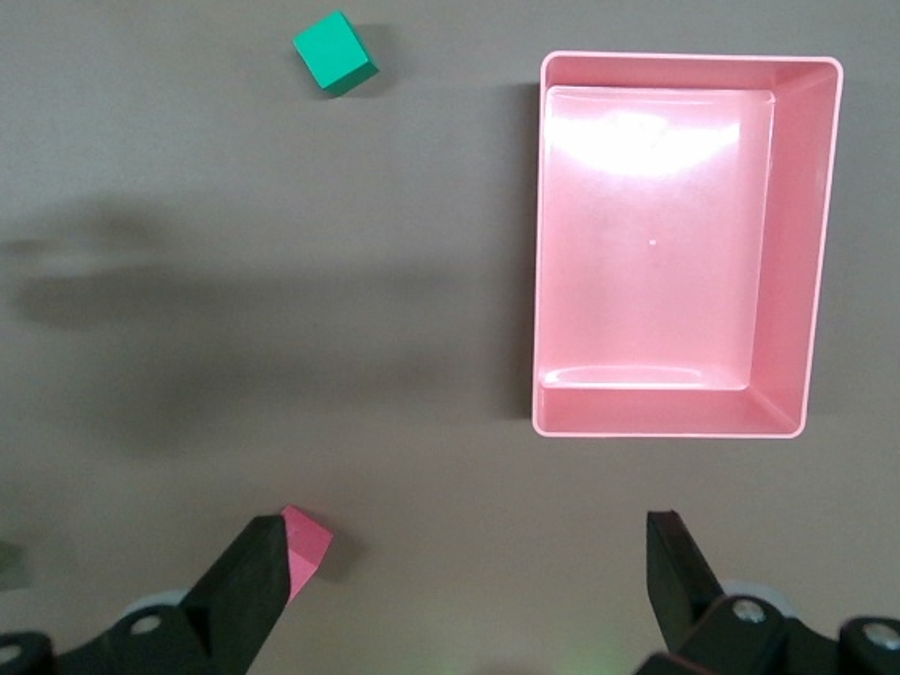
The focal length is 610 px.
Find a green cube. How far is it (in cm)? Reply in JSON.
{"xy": [331, 48], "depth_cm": 51.5}
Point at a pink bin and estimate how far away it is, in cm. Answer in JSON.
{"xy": [688, 163], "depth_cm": 59.0}
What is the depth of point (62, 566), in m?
0.672
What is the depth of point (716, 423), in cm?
56.2
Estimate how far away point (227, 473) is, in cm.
65.1
